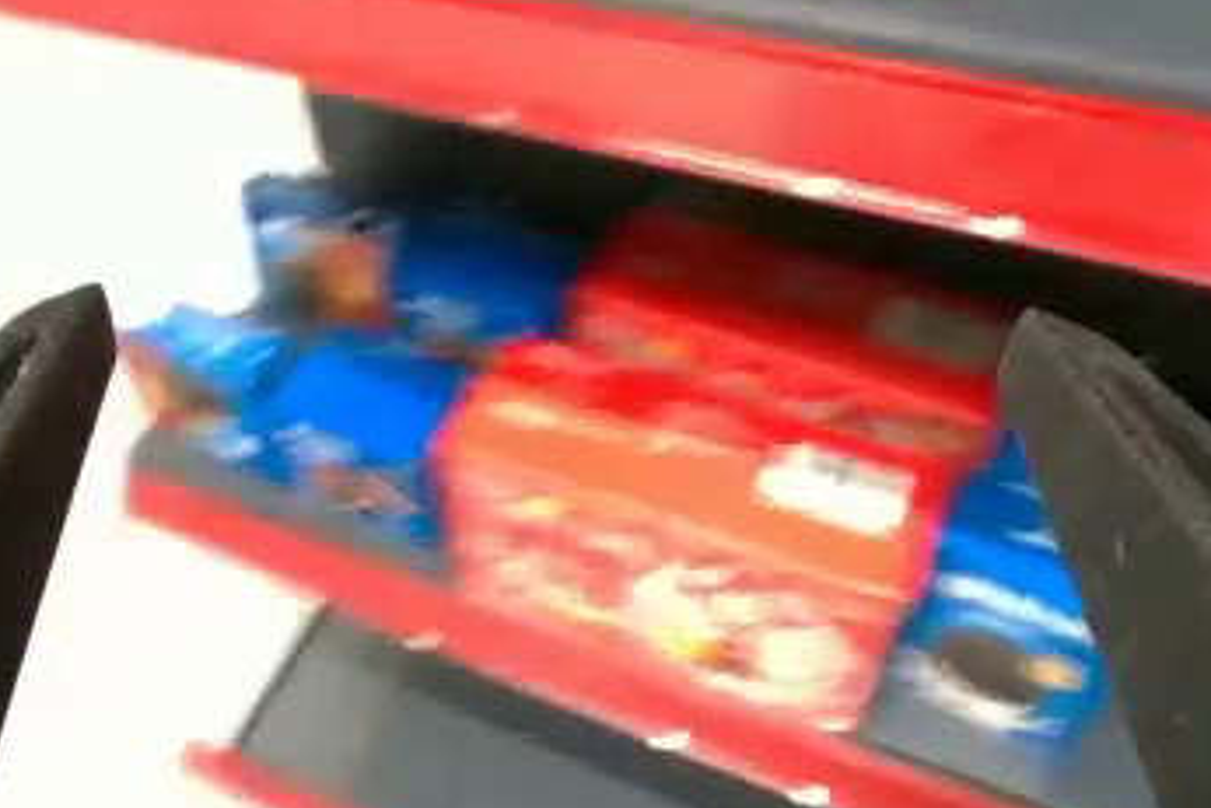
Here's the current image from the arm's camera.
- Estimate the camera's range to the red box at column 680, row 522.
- 545 millimeters
